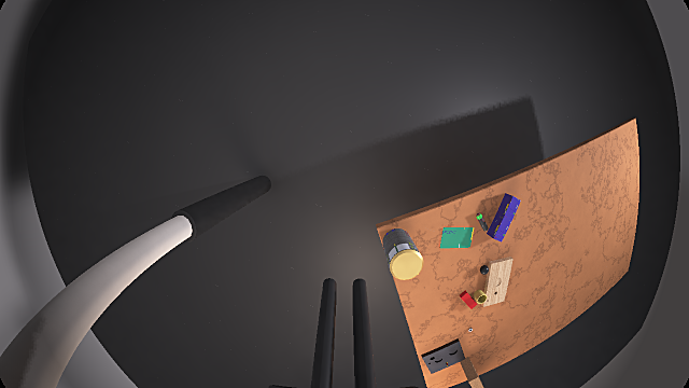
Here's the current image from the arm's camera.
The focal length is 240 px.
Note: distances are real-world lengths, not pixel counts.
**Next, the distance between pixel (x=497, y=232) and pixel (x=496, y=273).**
About 14 cm

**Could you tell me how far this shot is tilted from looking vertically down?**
About 12 degrees

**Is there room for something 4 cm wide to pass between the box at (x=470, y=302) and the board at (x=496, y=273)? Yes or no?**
No

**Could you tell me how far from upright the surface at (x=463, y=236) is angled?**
About 90 degrees

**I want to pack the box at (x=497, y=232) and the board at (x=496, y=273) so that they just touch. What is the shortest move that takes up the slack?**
About 7 cm

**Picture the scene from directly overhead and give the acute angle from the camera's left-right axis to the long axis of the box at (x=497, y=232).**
About 69 degrees

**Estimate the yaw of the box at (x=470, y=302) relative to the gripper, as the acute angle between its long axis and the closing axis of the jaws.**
About 46 degrees

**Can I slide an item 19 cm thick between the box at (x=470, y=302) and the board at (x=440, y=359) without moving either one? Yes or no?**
No

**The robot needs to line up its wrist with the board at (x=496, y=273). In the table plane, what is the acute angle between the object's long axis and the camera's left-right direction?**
About 84 degrees

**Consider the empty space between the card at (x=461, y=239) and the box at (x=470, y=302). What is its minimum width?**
About 13 cm

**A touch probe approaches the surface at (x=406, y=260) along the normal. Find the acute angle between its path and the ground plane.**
About 90 degrees

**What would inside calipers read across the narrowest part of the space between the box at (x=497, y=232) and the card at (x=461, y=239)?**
About 4 cm

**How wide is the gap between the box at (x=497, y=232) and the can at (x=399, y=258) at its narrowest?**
About 21 cm

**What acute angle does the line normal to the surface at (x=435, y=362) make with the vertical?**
About 3 degrees

